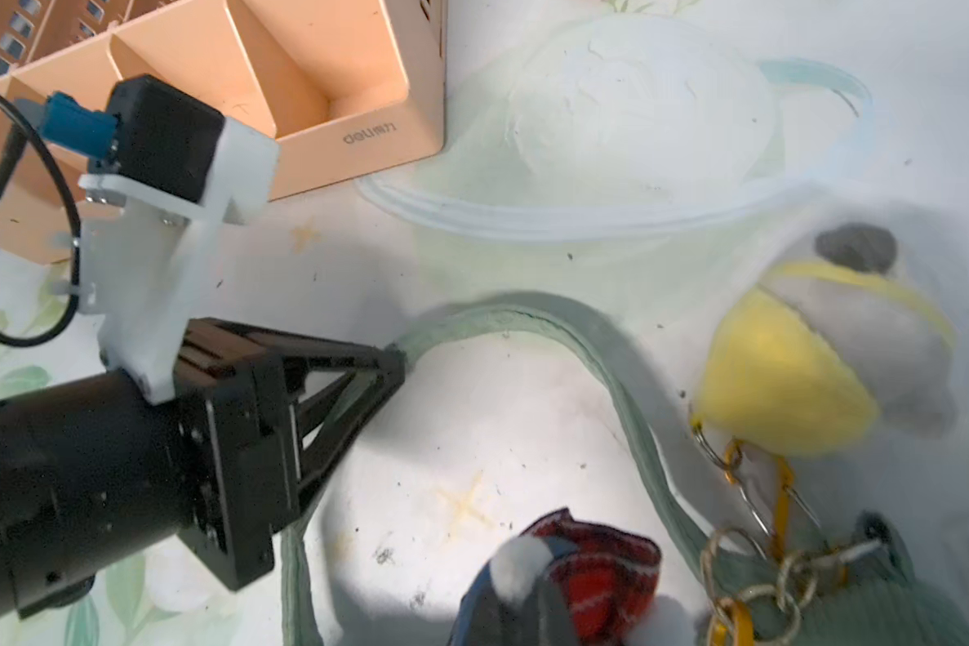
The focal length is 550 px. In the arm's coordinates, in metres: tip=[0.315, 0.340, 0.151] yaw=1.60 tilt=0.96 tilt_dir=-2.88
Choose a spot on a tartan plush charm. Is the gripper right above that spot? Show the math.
Tartan plush charm: at (605, 575)
Where the gripper would land: (623, 597)
Offset right in the image: about 0.017 m, ignoring height (the point only appears left of the landing spot because of the viewpoint)
Offset up in the image: about 0.005 m
Image right, in the arm's axes = (cos(yaw), sin(yaw)) = (cos(1.60), sin(1.60)) = (-0.029, 1.000)
Image up, in the arm's axes = (-sin(yaw), cos(yaw)) = (-1.000, -0.029)
Move = offset right * image right + offset up * image up = 0.017 * (-0.029, 1.000) + 0.005 * (-1.000, -0.029) = (-0.005, 0.017) m
New position = tip + move = (0.315, 0.340) + (-0.005, 0.017) = (0.310, 0.357) m
Distance to move = sqrt((-0.005)^2 + 0.017^2) = 0.018 m
Lined up (within 0.02 m)? 0.018 < 0.02, so yes
